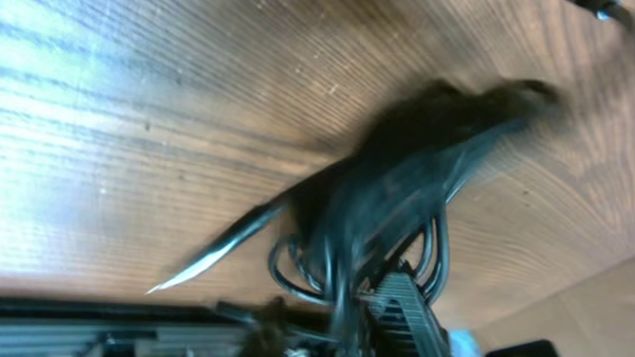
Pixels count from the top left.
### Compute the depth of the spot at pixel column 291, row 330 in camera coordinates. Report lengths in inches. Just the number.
15

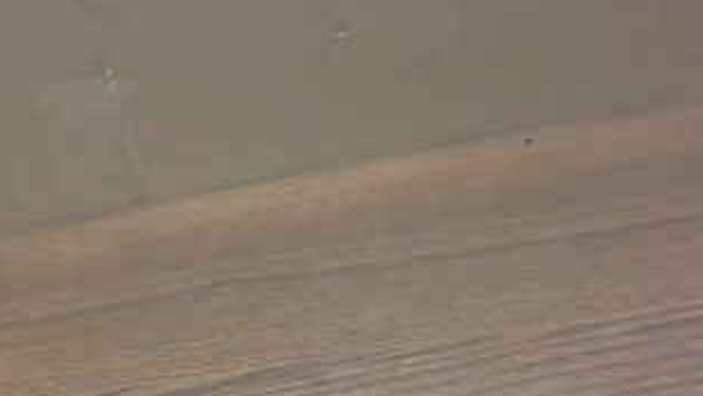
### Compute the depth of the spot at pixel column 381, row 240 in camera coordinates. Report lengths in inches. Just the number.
20

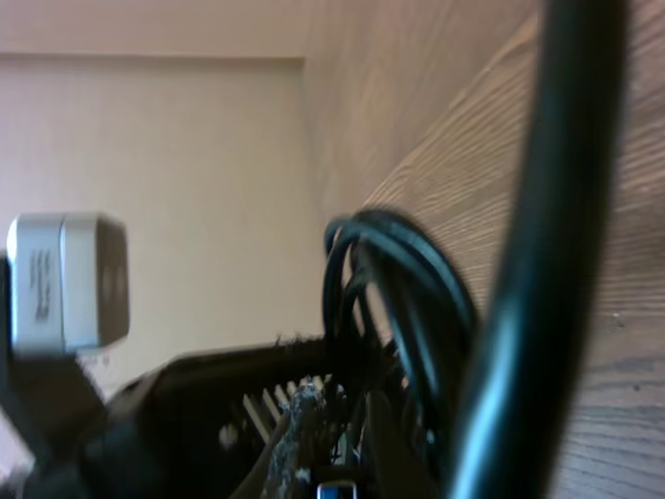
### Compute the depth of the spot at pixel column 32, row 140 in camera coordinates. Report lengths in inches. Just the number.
34

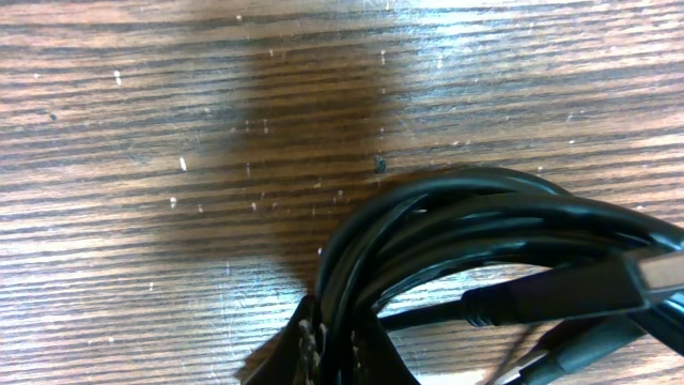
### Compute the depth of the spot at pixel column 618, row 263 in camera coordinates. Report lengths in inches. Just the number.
3

